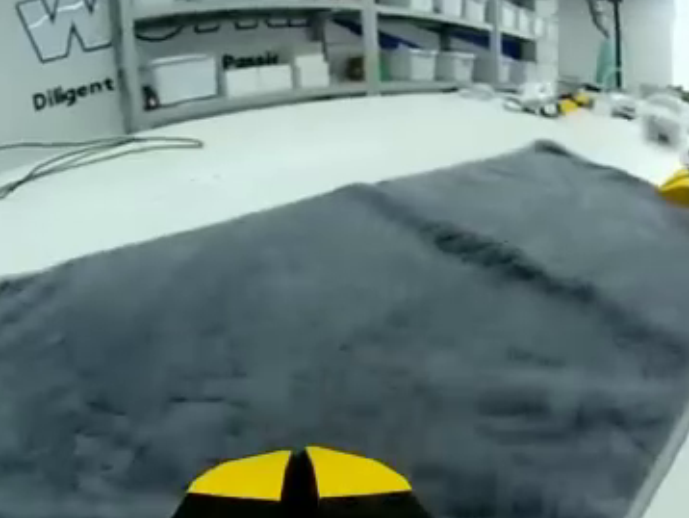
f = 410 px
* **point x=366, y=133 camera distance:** 26.5 inches.
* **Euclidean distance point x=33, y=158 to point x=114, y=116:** 23.2 inches.
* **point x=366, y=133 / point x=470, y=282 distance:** 19.5 inches.
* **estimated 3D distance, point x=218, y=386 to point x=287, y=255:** 4.8 inches.
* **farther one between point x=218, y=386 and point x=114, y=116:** Point x=114, y=116.
